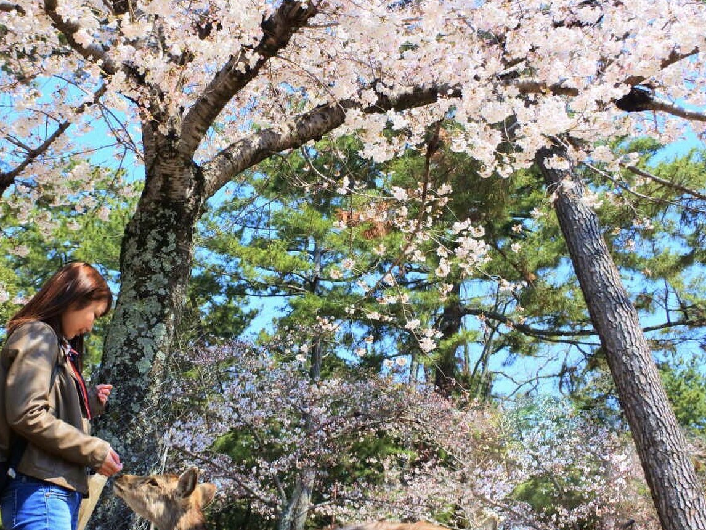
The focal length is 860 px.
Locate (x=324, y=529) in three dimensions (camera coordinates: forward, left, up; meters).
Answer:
(4.59, 0.16, -1.42)

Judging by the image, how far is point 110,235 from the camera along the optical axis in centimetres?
2517

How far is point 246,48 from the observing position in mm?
6110

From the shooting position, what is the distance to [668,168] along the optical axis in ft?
56.8

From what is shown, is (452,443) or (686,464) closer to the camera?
(686,464)

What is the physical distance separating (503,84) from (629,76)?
0.96 m

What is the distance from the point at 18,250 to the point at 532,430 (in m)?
22.5

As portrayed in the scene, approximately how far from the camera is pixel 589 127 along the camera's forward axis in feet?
23.8

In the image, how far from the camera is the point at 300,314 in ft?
74.4

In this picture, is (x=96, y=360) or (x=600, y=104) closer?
(x=600, y=104)

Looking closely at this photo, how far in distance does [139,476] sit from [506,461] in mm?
22511

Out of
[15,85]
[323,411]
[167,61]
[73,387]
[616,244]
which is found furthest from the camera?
[323,411]

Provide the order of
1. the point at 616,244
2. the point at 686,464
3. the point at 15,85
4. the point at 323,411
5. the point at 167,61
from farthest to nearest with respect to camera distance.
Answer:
the point at 323,411
the point at 616,244
the point at 686,464
the point at 15,85
the point at 167,61

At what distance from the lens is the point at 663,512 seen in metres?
9.86

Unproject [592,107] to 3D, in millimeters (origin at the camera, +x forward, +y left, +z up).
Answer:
(7038, -1870, 1239)

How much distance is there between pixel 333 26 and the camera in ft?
23.7

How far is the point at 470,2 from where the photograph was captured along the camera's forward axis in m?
7.79

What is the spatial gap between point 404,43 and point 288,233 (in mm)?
17709

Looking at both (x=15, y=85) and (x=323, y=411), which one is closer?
(x=15, y=85)

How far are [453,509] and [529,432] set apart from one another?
539 centimetres

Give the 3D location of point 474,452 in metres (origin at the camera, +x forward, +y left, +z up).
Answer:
(24.42, -3.37, -5.26)

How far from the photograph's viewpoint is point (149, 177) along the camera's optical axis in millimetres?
5607

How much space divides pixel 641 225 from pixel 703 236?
6.60 ft
